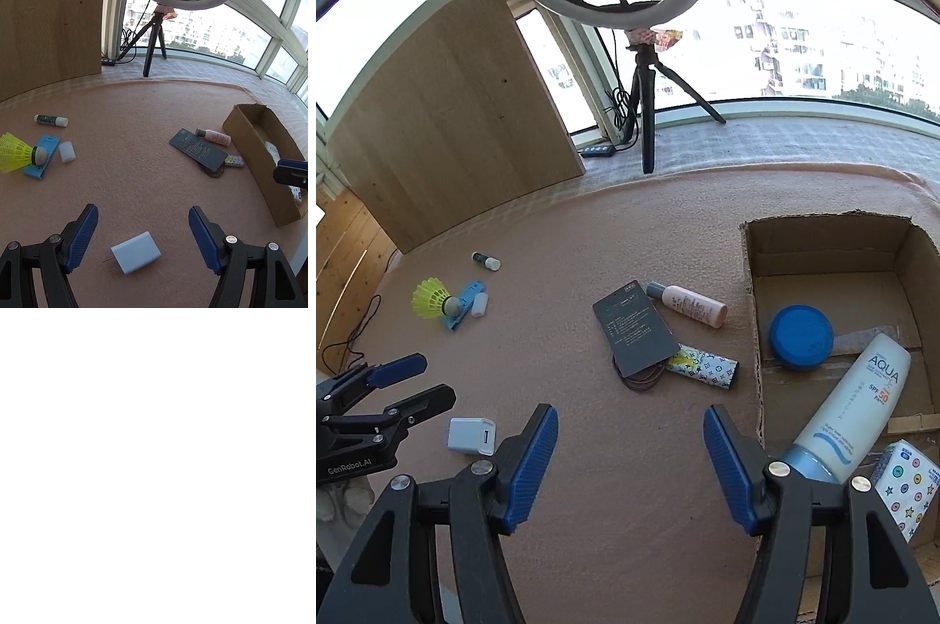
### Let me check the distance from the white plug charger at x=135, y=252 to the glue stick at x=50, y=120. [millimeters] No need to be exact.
263

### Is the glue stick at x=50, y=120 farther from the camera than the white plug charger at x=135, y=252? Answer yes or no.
Yes.

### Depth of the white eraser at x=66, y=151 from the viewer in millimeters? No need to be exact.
222

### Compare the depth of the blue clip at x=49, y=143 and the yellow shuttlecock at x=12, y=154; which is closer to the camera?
yellow shuttlecock

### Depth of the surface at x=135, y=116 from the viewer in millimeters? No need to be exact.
307

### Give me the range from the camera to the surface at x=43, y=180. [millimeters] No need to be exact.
196

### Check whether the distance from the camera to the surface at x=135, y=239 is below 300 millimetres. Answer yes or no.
Yes.

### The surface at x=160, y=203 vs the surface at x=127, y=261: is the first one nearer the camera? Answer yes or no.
No.

